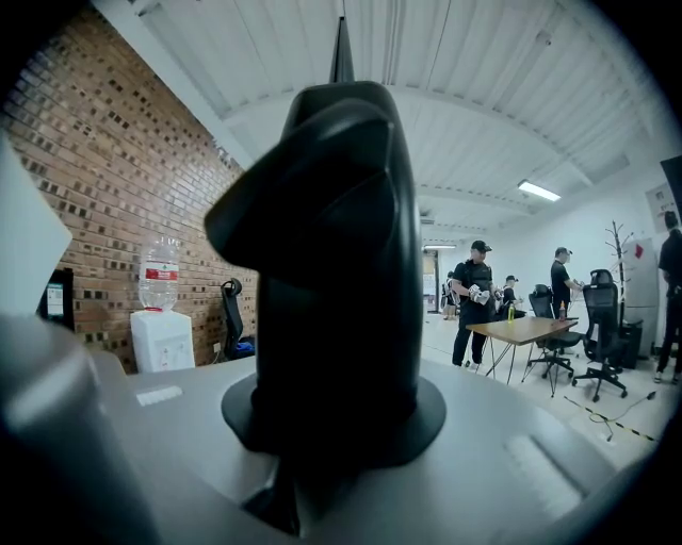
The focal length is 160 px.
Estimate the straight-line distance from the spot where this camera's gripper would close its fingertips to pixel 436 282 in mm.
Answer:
5626

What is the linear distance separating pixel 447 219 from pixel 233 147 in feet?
13.967

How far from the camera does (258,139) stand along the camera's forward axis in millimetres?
1469

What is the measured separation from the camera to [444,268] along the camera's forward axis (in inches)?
182.74

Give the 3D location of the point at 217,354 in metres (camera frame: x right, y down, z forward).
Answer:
(-1.177, 0.834, 1.233)

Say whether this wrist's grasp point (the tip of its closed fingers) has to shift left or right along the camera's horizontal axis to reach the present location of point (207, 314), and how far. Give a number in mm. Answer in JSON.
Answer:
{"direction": "left", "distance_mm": 1174}

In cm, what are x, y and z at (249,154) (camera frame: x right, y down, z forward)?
(-115.6, -148.9, 166.4)

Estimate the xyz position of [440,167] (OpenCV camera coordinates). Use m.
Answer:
(1.462, -1.468, 1.858)

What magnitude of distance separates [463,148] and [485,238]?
3578 millimetres

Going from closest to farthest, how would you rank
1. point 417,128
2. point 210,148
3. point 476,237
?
point 210,148, point 417,128, point 476,237

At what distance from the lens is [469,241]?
4.270 metres

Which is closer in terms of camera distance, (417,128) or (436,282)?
(417,128)

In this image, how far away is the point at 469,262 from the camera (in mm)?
1480

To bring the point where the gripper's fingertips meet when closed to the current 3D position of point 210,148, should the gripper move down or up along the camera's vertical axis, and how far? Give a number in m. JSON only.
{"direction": "up", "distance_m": 1.142}

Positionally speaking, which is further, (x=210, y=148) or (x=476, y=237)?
(x=476, y=237)

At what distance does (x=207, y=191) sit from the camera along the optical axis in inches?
43.10

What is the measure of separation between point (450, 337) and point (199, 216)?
3.924 meters

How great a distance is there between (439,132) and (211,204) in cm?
247.9

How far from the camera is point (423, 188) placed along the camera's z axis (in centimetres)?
234.4

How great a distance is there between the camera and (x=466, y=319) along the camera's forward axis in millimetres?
1359

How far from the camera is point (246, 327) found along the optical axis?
5.750 ft

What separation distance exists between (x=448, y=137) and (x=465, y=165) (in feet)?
2.054

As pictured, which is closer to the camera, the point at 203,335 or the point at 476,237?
the point at 203,335

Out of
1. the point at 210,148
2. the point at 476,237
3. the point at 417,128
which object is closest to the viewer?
the point at 210,148

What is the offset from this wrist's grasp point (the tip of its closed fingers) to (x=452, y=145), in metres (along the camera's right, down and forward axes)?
(1.394, -1.577, 1.321)

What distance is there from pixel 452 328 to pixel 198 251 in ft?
14.837

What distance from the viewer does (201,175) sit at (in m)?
0.997
